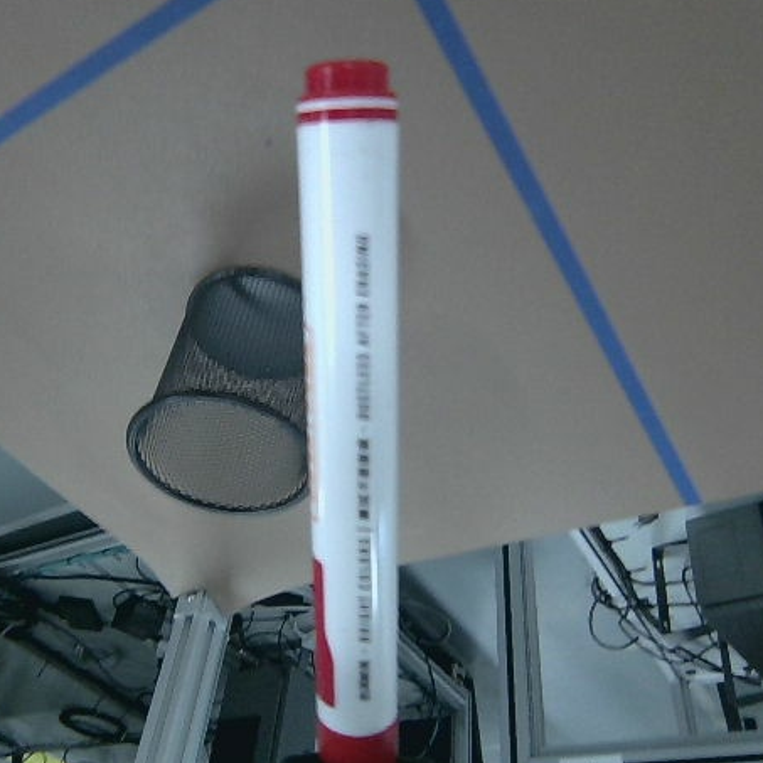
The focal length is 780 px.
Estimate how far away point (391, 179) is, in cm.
10.9
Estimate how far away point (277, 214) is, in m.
0.39
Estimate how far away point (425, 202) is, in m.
0.37
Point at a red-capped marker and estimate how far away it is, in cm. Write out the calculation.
Position in the image: (349, 411)
Endpoints: (307, 421), (398, 421)
Size in the image = 398 - 307 = 91 px
Actual size: about 1.4 cm
Distance = focal length * actual size / size in the image = 780 * 1.4 / 91 = 12.0 cm
